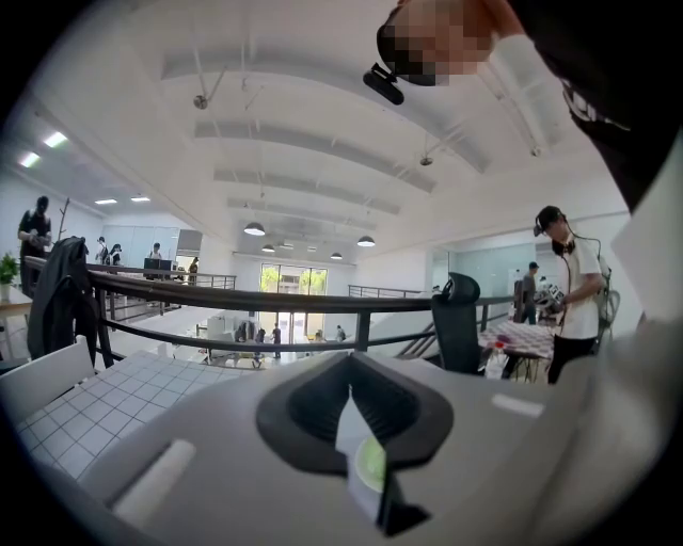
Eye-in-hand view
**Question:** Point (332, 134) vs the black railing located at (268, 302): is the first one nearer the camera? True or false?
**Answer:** false

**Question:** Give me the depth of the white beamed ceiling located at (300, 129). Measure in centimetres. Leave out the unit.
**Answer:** 215.5

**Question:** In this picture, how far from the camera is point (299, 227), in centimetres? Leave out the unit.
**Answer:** 513.7

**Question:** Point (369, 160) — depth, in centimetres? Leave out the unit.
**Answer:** 280.3

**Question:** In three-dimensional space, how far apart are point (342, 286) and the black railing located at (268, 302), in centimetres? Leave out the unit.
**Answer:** 519.7

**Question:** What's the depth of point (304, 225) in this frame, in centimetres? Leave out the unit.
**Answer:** 516.4

